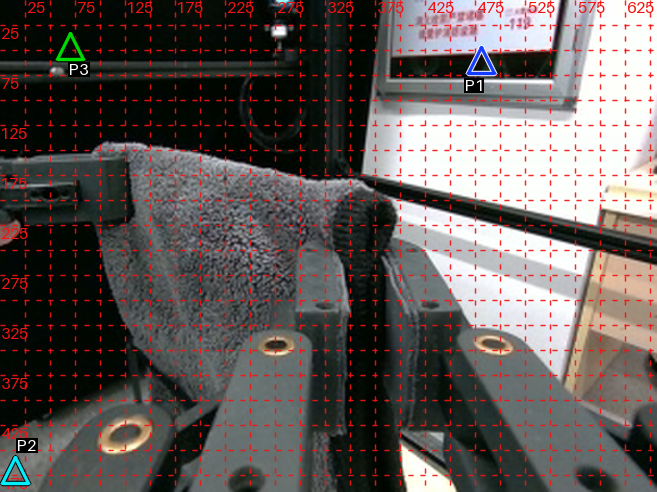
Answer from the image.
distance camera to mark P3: 0.9 metres
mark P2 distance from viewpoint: 1.2 metres
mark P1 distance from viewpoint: 1.2 metres
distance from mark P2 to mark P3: 1.1 metres
